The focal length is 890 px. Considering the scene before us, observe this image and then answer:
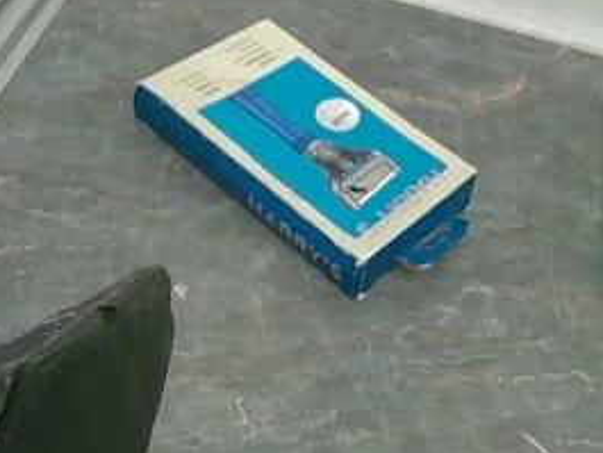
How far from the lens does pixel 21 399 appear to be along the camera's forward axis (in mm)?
102

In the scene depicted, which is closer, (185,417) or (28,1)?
(185,417)

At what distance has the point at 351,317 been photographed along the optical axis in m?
0.51

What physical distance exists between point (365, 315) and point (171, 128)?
0.17 meters

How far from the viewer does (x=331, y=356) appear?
49.2cm

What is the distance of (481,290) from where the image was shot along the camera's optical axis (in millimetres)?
535

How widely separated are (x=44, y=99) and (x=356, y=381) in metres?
0.27

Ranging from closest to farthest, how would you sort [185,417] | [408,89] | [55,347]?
[55,347] → [185,417] → [408,89]

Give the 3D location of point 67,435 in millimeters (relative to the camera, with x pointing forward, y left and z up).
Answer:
(114, 28, -25)

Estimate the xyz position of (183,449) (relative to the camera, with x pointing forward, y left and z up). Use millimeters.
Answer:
(448, 55, -107)

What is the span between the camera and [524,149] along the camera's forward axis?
622 millimetres

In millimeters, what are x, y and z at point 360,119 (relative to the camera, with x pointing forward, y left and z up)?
(573, -39, 69)

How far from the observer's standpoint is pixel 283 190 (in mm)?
524

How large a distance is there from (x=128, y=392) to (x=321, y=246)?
380 mm

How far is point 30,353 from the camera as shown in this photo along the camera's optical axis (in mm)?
109

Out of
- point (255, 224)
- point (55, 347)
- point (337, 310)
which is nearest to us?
point (55, 347)

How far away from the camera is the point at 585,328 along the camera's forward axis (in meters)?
0.53

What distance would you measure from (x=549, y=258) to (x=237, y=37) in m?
0.26

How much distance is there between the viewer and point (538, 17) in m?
0.73

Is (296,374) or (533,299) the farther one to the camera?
(533,299)

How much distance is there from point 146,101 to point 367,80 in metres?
0.17

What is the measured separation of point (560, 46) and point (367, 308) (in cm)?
33.0

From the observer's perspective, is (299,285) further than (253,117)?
No
